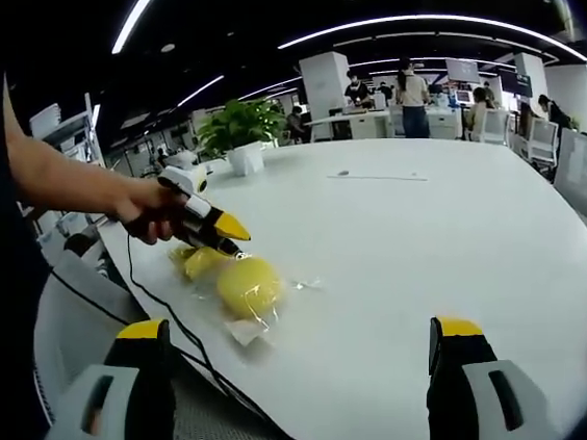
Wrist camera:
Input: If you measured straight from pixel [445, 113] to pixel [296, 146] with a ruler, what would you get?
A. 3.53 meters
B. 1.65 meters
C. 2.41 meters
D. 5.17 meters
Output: C.
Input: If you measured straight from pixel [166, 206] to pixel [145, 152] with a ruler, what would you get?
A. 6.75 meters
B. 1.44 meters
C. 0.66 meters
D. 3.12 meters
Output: A.
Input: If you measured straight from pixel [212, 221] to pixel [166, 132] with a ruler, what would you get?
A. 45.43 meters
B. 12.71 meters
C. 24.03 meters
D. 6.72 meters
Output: D.
